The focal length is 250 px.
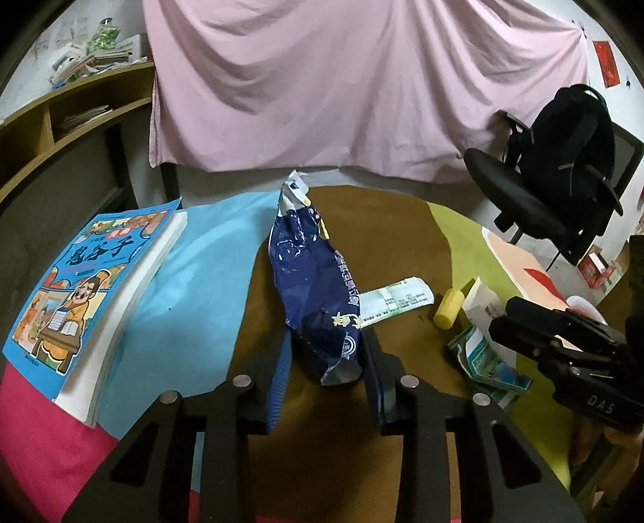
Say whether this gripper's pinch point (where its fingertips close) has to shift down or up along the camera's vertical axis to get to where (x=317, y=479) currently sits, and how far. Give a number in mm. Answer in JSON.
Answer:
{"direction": "down", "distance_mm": 52}

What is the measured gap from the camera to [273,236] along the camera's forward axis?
15.6 cm

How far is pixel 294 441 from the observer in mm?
87

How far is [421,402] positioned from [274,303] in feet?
0.318

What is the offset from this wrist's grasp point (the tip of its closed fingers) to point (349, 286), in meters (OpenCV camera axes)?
(0.014, -0.027, 0.001)

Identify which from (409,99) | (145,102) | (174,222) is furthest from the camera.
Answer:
(409,99)

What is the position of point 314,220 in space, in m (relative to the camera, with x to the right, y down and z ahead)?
(-0.006, -0.034, 0.160)

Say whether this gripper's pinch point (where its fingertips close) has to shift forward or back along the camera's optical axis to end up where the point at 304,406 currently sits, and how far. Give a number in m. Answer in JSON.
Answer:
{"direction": "back", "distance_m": 0.031}

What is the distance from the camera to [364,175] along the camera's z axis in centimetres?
92.7

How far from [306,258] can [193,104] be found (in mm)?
825

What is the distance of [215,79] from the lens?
1.859 feet

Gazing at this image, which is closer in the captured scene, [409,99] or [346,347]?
[346,347]

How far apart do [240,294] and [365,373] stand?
0.292 feet

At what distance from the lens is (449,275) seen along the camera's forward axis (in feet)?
0.577

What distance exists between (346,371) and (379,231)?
12.8 cm

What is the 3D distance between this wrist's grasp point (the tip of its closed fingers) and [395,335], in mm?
42

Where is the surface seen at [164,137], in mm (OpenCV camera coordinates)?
(-559, -473, 642)

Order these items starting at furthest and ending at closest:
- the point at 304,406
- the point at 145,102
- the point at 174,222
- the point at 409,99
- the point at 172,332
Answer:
the point at 409,99 > the point at 145,102 > the point at 174,222 > the point at 172,332 > the point at 304,406

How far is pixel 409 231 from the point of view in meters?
0.205

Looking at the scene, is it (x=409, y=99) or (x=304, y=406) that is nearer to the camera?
(x=304, y=406)

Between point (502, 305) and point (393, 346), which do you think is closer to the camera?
point (393, 346)

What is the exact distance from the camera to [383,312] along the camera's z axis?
14.1 centimetres

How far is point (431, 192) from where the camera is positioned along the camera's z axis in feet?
3.173

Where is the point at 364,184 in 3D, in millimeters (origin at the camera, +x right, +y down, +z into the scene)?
(167, -356, 958)

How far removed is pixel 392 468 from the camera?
0.268 ft

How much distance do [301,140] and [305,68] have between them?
271 mm

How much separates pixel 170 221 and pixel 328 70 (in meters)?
0.746
